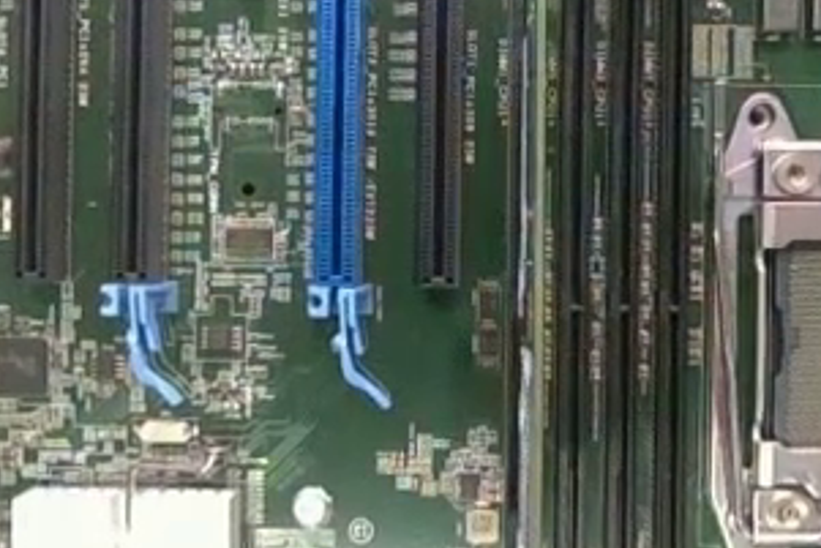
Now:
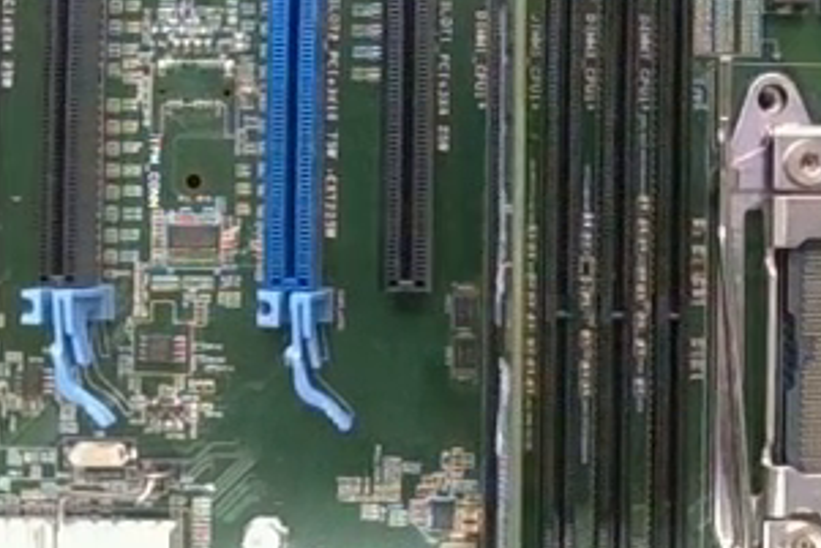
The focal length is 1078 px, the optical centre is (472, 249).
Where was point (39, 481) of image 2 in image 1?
[111, 455]
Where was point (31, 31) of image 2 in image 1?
[104, 56]
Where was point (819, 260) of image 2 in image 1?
[804, 259]
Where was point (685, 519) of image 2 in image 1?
[684, 489]
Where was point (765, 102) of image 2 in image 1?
[755, 119]
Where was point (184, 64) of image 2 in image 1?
[240, 85]
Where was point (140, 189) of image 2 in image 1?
[201, 196]
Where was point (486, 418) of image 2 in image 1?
[508, 399]
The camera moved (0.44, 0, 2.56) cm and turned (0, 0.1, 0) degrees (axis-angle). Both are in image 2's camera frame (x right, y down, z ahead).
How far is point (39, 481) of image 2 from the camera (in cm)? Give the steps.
In image 1: (111, 455)
Lens distortion: small
Without the rotation = (111, 455) rotated by (0, -0.1, 0) degrees = (109, 455)
Disparity in x = 109 - 39 = 70 px
Pixels from centre = 109 - 472 = -363 px
Depth = (focal length * move right - pixels from centre * move ahead) / disparity = (1078 * 0.44 - (-363) * 2.56) / 70 = (474.32 - (-929.28)) / 70 = 1403.6 / 70 = 20.1 cm
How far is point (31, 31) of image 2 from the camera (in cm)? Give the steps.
In image 1: (104, 56)
Lens distortion: small
Without the rotation = (104, 56) rotated by (0, -0.1, 0) degrees = (102, 56)
Disparity in x = 102 - 31 = 71 px
Pixels from centre = 102 - 472 = -370 px
Depth = (focal length * move right - pixels from centre * move ahead) / disparity = (1078 * 0.44 - (-370) * 2.56) / 71 = (474.32 - (-947.2)) / 71 = 1421.52 / 71 = 20.0 cm
